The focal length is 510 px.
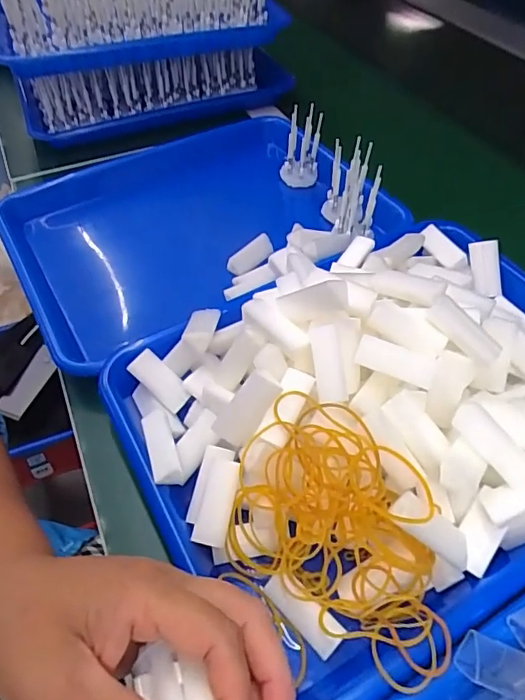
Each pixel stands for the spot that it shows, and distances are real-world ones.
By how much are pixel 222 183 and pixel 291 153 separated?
0.123 metres

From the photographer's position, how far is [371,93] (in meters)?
0.740

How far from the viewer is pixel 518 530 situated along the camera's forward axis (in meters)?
0.292

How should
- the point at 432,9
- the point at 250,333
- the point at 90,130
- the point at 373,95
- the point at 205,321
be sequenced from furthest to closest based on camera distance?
the point at 432,9, the point at 373,95, the point at 90,130, the point at 205,321, the point at 250,333

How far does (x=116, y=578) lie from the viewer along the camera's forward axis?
0.691ft

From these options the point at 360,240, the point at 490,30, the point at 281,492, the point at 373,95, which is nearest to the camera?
the point at 281,492

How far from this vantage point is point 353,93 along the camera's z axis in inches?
29.52

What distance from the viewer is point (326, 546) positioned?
28.5 cm

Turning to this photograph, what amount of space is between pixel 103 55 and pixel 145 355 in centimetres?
35.7

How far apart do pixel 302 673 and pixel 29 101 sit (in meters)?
0.662

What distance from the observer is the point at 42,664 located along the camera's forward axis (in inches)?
7.56

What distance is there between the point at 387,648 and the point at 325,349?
0.155 meters

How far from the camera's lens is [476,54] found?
856mm

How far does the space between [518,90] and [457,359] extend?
0.905 meters

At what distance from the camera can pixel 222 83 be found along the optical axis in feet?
2.022

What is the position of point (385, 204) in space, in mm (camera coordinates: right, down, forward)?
(113, -136, 472)

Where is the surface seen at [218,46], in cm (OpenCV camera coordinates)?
(-4.9, -33.9, 55.1)

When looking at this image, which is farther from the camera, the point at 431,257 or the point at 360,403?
the point at 431,257

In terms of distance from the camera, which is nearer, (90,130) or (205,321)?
(205,321)

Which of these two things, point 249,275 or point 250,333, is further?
point 249,275

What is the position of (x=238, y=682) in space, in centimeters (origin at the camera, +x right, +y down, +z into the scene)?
(-0.9, 11.9, 19.1)

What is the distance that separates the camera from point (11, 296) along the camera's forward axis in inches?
40.60

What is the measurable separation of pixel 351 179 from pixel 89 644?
406 mm
